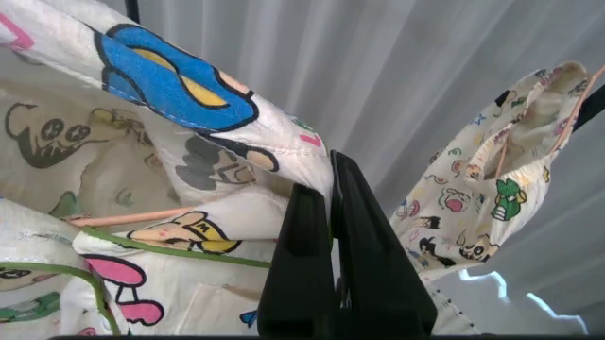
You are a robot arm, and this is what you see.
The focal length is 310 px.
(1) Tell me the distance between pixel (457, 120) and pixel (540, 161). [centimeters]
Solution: 75.9 cm
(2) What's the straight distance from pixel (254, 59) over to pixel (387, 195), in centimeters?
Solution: 81.5 cm
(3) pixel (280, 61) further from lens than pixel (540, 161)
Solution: yes
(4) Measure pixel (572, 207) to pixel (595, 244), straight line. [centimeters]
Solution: 23.1 cm
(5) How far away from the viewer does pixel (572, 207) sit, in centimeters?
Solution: 109.7 cm
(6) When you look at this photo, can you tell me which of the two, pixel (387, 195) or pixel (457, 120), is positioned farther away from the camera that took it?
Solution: pixel (387, 195)
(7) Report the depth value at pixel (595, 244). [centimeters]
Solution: 117.3 cm
